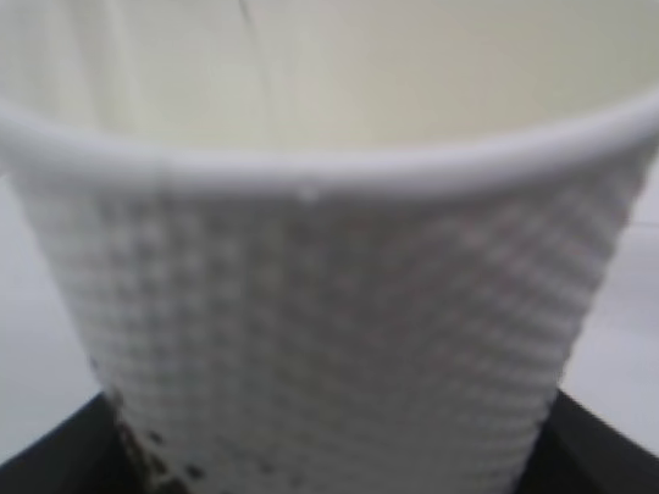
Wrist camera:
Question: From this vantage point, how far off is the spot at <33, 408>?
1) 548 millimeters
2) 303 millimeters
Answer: 2)

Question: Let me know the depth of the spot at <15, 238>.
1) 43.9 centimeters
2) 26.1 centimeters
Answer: 1)

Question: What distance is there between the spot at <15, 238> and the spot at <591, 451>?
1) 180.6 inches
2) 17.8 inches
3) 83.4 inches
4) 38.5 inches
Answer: 2)

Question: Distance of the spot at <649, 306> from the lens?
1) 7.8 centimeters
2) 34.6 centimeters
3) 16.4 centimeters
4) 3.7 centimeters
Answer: 2)

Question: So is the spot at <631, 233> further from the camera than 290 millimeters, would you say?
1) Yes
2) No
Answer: 1)

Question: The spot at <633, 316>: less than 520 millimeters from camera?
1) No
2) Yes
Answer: 2)

